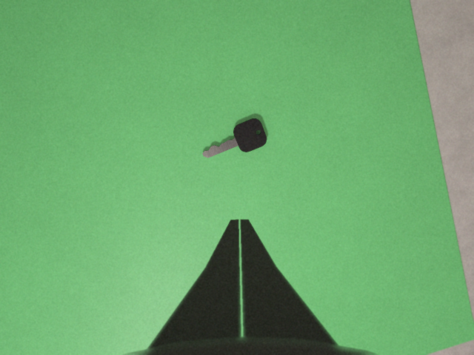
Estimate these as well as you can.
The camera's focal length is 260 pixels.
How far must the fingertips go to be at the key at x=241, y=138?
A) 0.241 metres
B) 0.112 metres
B
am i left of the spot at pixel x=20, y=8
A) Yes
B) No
B
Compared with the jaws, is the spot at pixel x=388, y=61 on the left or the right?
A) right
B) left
A
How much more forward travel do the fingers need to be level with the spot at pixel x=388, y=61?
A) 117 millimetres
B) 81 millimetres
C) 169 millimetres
A
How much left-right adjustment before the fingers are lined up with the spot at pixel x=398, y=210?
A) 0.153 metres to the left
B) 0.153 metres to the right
B
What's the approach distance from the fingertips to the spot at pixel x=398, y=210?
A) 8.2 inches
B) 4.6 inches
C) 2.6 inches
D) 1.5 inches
B
